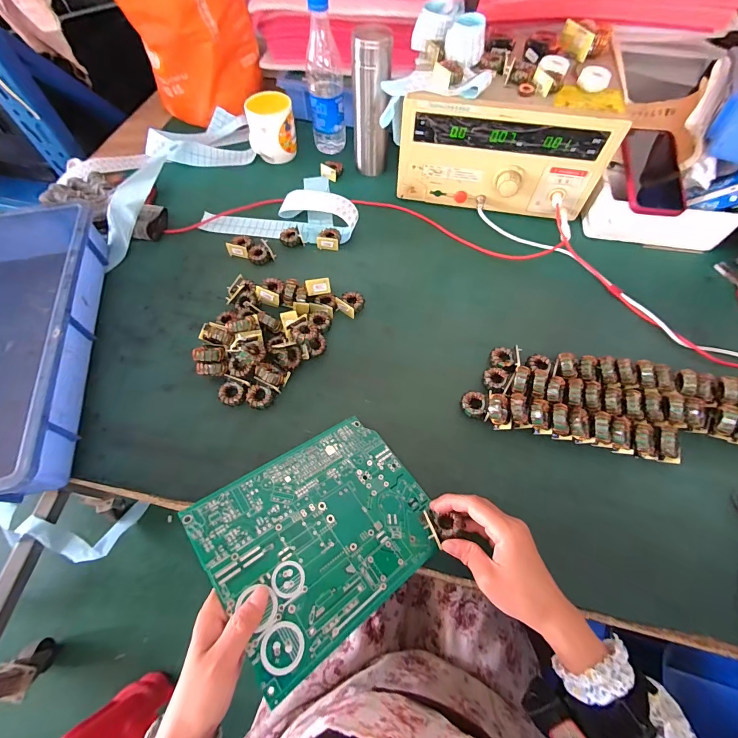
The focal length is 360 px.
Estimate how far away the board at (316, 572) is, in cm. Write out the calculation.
Endpoints: (222, 606), (426, 494)
True size: about 24.0 cm
Apparent size = sqrt((426 - 222)^2 + (606 - 494)^2) = 233 px
Depth = focal length * true size / apparent size = 360 * 24.0 / 233 = 37.1 cm
